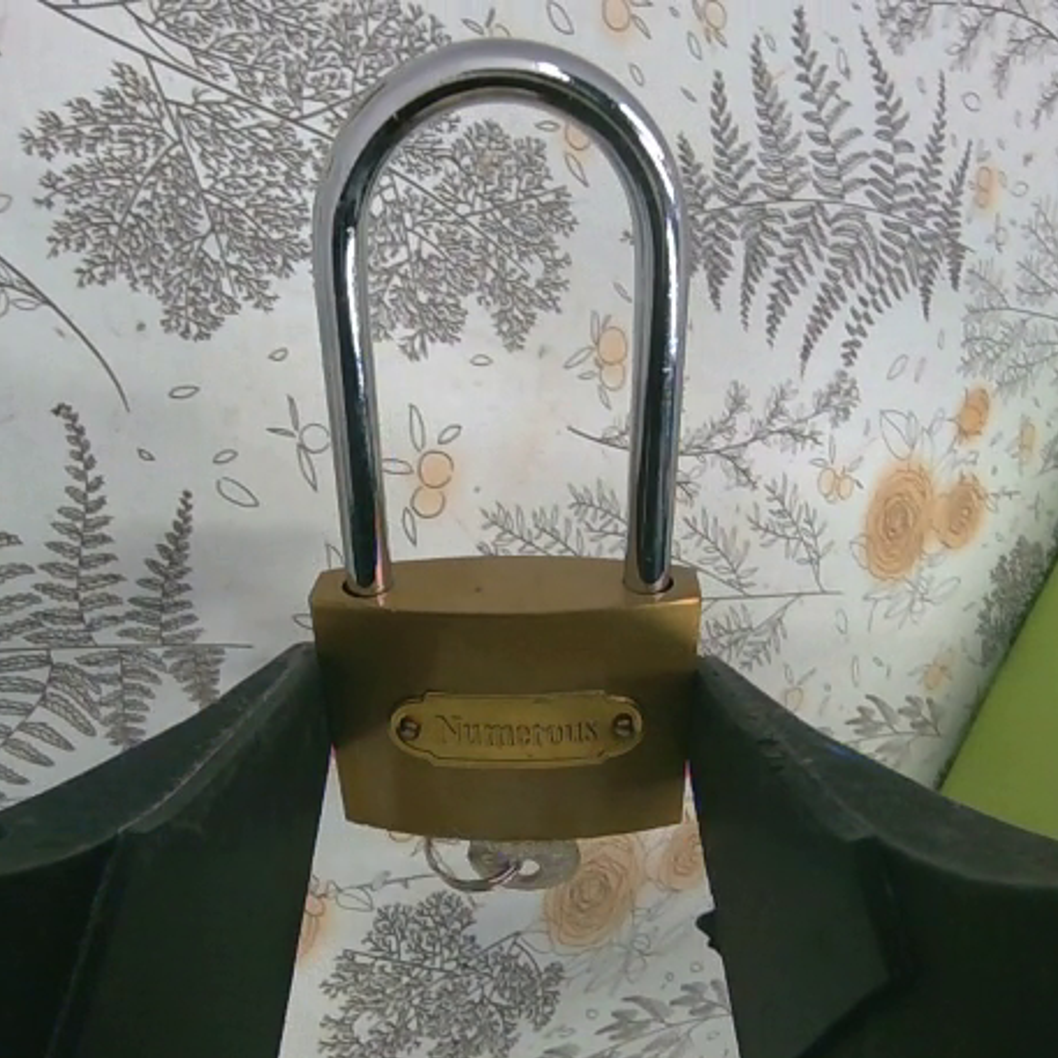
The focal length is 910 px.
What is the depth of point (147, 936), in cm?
7.7
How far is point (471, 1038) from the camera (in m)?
0.27
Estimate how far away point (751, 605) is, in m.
0.29
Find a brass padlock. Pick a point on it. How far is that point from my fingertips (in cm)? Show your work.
Where the fingertips would meet: pixel (508, 674), depth ≈ 14.9 cm
Brass padlock: pixel (515, 725), depth ≈ 13.6 cm
Ahead = object depth − fingertip depth = 13.6 − 14.9 = -1.3 cm
Right of the fingertips ≈ 0.1 cm
Down from the fingertips ≈ 0.6 cm
Total distance = √(ahead² + right² + down²) = √((-1.3)² + 0.1² + 0.6²) = 1.4 cm
